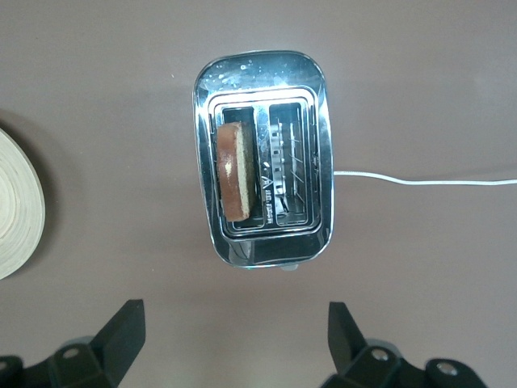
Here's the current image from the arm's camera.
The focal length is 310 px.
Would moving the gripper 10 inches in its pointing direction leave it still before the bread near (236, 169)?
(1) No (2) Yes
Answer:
(1)
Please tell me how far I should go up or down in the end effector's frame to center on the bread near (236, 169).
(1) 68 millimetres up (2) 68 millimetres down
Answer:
(1)
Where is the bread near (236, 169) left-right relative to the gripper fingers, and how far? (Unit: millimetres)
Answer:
12 millimetres left
